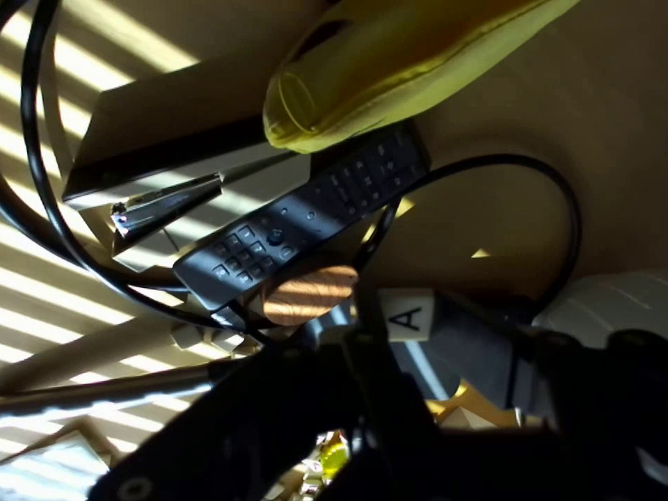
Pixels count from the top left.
Q: Between pixel [163, 20] and pixel [162, 309], how much farther out is the latter, in centimeters?
A: 7.4
Q: Please compare pixel [186, 183] and pixel [628, 44] and say which is nearer to the camera.
A: pixel [186, 183]
Q: Range to the black remote control at [300, 216], in centimeters?
A: 32.5
Q: Depth reading at pixel [462, 80], in centimeters?
A: 27.6
